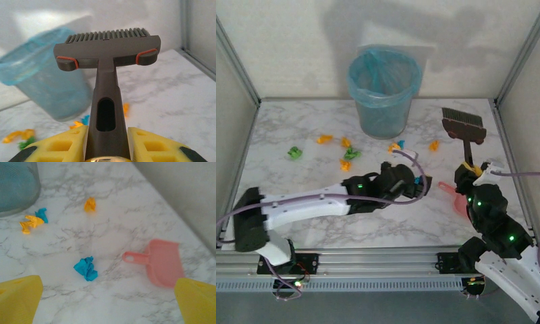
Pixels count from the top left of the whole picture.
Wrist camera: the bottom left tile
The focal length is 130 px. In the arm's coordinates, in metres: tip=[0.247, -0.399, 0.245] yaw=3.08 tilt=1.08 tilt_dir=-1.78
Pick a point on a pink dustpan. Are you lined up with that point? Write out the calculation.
Pink dustpan: pixel (165, 263)
Going straight down, the gripper lands at: (81, 308)
Gap right in the picture ≈ 0.227 m
Gap up in the picture ≈ 0.123 m
Picture right, in the arm's axes = (cos(yaw), sin(yaw)) = (cos(3.08), sin(3.08)) = (-0.998, 0.062)
Picture up, in the arm's axes = (-sin(yaw), cos(yaw)) = (-0.062, -0.998)
Move = gap right · picture right + gap up · picture up = 0.227 · (-0.998, 0.062) + 0.123 · (-0.062, -0.998) = (-0.234, -0.109) m
Goal = tip + move = (0.247, -0.399) + (-0.234, -0.109) = (0.013, -0.508) m
Length of the move = √((-0.234)² + (-0.109)²) = 0.258 m
Lined up (within 0.02 m)? 0.258 ≥ 0.02, so no
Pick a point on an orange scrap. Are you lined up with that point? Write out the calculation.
Orange scrap: pixel (89, 204)
Going straight down, the gripper lands at: (81, 308)
Gap right in the picture ≈ -0.009 m (as if seen from straight overhead; perspective puts the point's pixel right of the landing spot)
Gap up in the picture ≈ 0.279 m
Picture right, in the arm's axes = (cos(yaw), sin(yaw)) = (cos(3.08), sin(3.08)) = (-0.998, 0.062)
Picture up, in the arm's axes = (-sin(yaw), cos(yaw)) = (-0.062, -0.998)
Move = gap right · picture right + gap up · picture up = -0.009 · (-0.998, 0.062) + 0.279 · (-0.062, -0.998) = (-0.008, -0.279) m
Goal = tip + move = (0.247, -0.399) + (-0.008, -0.279) = (0.239, -0.678) m
Length of the move = √((-0.008)² + (-0.279)²) = 0.279 m
Lined up (within 0.02 m)? 0.279 ≥ 0.02, so no
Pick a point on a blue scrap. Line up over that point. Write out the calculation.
Blue scrap: pixel (86, 268)
Going straight down, the gripper lands at: (81, 308)
Gap right in the picture ≈ 0.001 m
Gap up in the picture ≈ 0.081 m
Picture right, in the arm's axes = (cos(yaw), sin(yaw)) = (cos(3.08), sin(3.08)) = (-0.998, 0.062)
Picture up, in the arm's axes = (-sin(yaw), cos(yaw)) = (-0.062, -0.998)
Move = gap right · picture right + gap up · picture up = 0.001 · (-0.998, 0.062) + 0.081 · (-0.062, -0.998) = (-0.006, -0.081) m
Goal = tip + move = (0.247, -0.399) + (-0.006, -0.081) = (0.241, -0.480) m
Length of the move = √((-0.006)² + (-0.081)²) = 0.081 m
Lined up before the move (within 0.02 m)? 0.081 ≥ 0.02, so no
